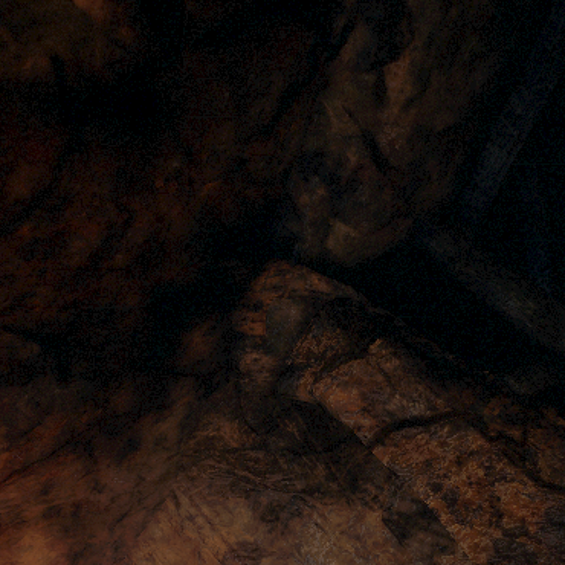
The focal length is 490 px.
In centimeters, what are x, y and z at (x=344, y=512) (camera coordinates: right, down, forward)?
(67, 255, 514)

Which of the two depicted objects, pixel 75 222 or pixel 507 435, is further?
pixel 507 435

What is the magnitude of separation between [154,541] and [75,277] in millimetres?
4511

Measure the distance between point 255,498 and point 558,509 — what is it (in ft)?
11.9

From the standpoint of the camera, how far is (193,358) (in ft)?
15.4

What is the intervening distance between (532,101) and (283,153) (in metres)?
1.73

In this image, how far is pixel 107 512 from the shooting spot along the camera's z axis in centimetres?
533

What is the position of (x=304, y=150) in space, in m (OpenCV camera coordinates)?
(0.15, -0.97, 3.92)

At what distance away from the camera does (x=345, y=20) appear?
136 inches

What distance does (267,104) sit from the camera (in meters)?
3.49

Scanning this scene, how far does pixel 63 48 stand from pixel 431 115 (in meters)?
2.44

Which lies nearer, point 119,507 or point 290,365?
point 290,365

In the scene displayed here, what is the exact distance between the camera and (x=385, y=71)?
3529 mm

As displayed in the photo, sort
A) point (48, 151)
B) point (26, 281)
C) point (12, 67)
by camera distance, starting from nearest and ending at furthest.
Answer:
point (12, 67) < point (48, 151) < point (26, 281)

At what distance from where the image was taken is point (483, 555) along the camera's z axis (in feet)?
10.2

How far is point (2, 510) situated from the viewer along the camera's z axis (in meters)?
4.06

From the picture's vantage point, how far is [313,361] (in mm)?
4364

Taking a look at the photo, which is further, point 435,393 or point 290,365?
point 290,365

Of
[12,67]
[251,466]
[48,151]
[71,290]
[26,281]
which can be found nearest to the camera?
[12,67]

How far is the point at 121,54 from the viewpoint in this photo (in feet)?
8.82

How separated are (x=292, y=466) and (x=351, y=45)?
3834mm

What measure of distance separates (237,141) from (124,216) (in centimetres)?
93

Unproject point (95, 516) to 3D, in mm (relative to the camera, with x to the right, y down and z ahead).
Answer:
(-2182, 2737, 5226)
